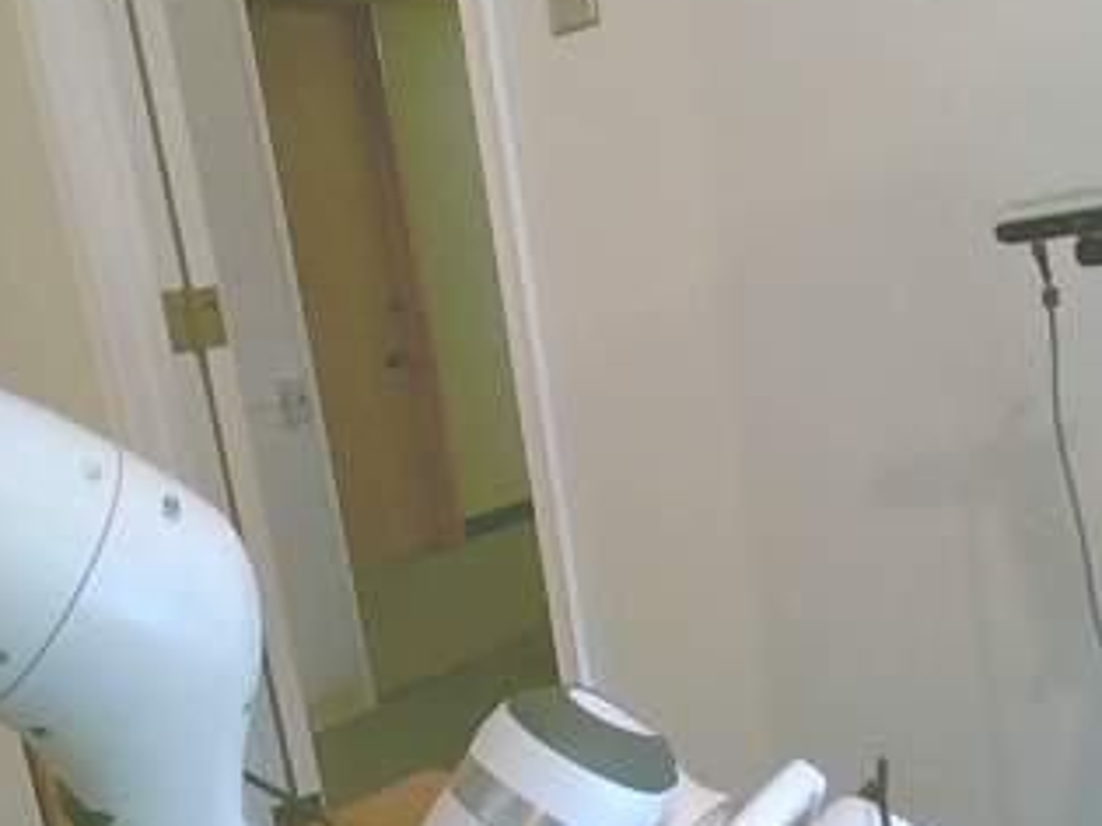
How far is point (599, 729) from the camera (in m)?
0.629
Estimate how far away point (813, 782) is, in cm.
66.2
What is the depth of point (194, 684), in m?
0.508
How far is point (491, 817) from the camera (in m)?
0.620
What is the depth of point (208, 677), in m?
0.511
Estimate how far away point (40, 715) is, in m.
0.495
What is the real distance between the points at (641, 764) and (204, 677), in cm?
20.8
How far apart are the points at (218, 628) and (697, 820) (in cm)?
27.7
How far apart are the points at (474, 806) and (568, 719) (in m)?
0.058
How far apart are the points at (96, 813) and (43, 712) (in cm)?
5.5
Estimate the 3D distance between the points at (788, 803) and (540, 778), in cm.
12.0
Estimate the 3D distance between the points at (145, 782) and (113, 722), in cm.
3.1
